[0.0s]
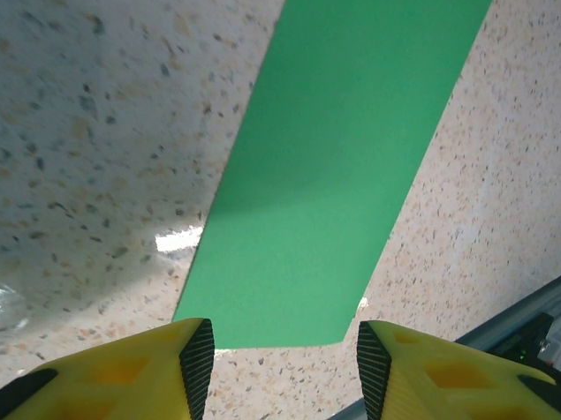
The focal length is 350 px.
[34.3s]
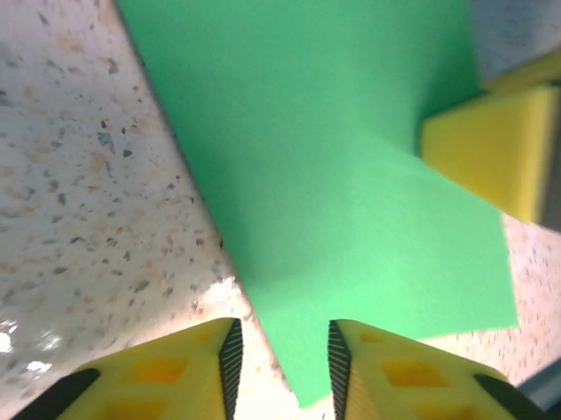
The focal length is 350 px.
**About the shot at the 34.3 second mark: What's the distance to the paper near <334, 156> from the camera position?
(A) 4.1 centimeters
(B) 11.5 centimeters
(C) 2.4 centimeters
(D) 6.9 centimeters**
(B)

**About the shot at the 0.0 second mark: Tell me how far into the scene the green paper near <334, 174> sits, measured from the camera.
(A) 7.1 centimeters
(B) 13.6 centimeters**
(B)

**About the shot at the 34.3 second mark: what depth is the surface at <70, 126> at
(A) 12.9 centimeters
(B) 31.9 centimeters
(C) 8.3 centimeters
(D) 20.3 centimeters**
(C)

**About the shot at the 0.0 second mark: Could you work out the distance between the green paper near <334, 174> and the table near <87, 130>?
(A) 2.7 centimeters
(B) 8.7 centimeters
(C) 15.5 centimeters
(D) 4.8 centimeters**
(B)

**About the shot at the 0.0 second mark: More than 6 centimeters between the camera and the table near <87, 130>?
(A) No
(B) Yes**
(B)

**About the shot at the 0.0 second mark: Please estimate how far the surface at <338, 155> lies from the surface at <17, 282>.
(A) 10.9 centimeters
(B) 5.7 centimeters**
(A)

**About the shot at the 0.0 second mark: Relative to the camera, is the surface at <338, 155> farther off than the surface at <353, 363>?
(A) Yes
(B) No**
(B)

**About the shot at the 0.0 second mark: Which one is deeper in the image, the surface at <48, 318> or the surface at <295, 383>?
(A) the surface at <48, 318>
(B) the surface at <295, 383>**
(B)

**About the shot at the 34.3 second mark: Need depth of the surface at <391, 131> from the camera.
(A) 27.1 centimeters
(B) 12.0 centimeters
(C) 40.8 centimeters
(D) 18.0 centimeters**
(B)

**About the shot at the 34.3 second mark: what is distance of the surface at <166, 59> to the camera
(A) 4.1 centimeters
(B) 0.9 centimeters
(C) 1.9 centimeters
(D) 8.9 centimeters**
(D)

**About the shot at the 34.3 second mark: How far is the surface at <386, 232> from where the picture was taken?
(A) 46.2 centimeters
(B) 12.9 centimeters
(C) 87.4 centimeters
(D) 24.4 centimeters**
(B)

